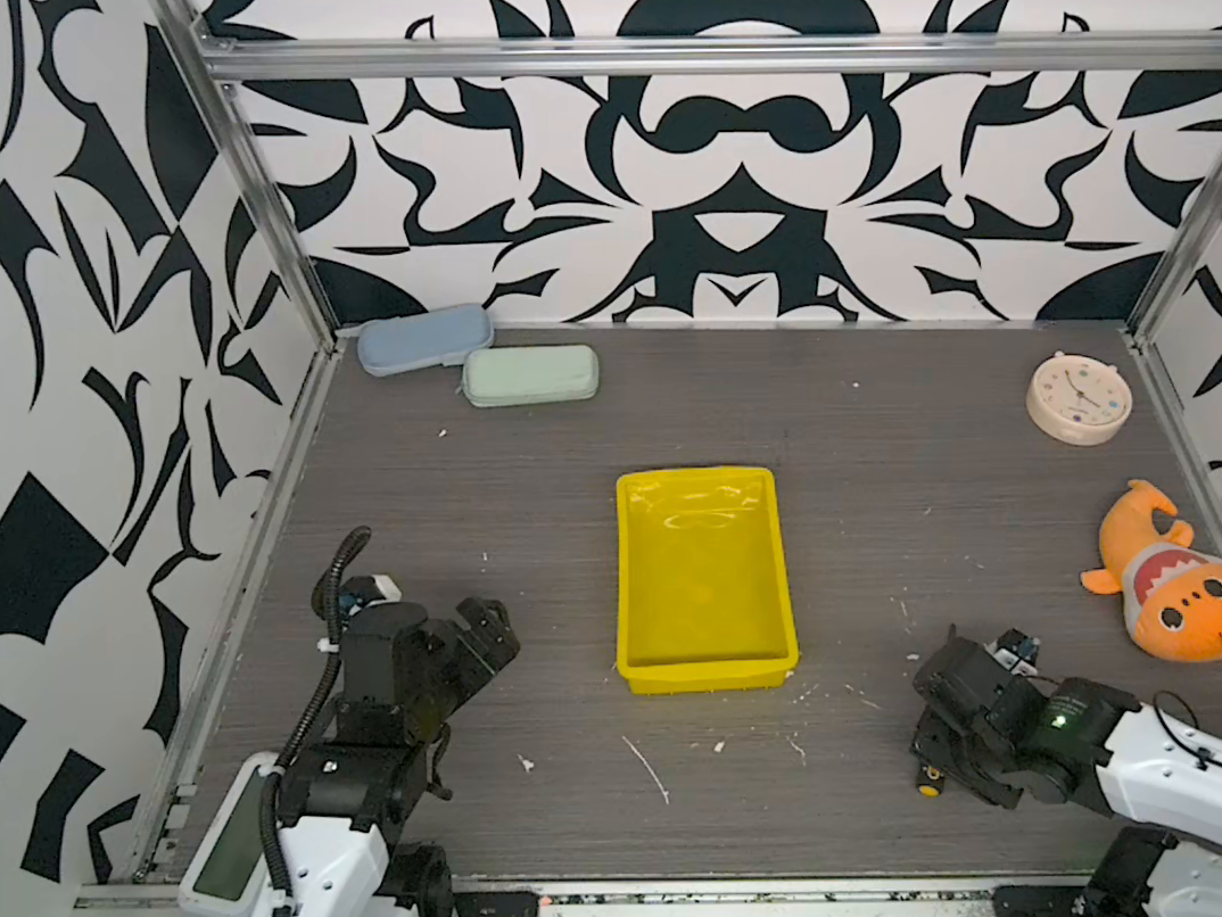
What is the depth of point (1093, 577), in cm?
97.8
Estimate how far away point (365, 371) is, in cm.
116.2
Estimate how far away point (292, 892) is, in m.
0.515
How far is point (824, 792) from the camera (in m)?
0.837
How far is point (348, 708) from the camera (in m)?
0.626
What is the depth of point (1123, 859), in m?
0.681
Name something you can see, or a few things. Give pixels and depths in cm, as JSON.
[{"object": "yellow plastic bin", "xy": [706, 603], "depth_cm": 97.2}, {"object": "beige round alarm clock", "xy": [1076, 399], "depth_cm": 112.2}, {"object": "green glasses case", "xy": [542, 371], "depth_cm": 114.5}, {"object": "blue glasses case", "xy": [385, 347], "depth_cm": 118.1}]
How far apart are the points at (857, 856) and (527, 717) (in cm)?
34.5
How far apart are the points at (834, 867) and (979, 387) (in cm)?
63.6
